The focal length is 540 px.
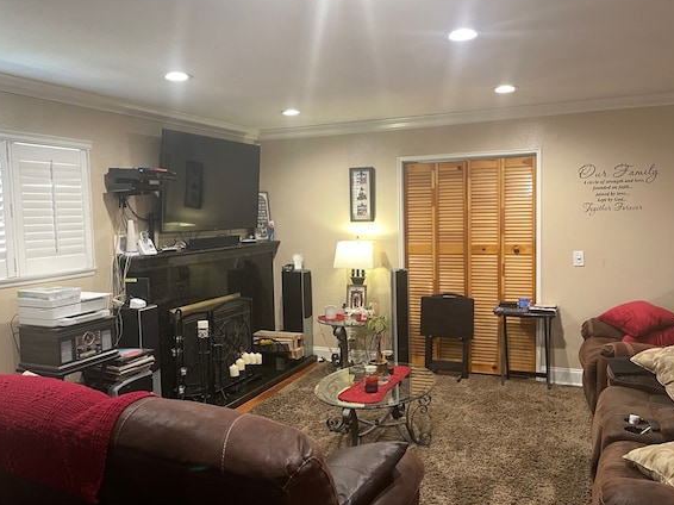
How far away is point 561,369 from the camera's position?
473 cm

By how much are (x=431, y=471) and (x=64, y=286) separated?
2.60 m

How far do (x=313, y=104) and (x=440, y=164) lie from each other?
4.70 ft

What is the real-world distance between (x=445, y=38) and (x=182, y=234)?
9.42ft

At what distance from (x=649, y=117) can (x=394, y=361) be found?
2.99 metres

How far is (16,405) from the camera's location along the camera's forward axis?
131 cm

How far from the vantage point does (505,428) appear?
3724 mm

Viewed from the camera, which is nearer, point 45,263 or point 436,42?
point 436,42

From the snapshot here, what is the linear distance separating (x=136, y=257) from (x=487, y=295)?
3.05m

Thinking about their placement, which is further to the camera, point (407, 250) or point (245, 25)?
point (407, 250)

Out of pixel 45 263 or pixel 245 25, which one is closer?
pixel 245 25

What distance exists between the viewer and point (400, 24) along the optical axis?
245 cm

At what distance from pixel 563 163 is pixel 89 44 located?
3694 mm

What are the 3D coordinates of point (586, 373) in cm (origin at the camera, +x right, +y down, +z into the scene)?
(170, 82, 372)

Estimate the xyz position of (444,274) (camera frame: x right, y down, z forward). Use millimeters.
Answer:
(1013, 207, 5112)

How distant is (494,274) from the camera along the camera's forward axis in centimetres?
493

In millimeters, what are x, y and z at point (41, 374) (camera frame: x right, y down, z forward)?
(-1674, 690, 3042)

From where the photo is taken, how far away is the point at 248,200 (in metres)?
5.11

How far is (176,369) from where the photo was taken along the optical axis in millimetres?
4054

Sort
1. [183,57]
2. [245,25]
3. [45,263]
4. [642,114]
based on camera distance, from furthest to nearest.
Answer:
[642,114]
[45,263]
[183,57]
[245,25]

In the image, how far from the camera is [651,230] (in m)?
4.41

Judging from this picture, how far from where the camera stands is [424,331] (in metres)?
4.99

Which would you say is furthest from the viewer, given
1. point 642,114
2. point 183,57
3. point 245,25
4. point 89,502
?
point 642,114
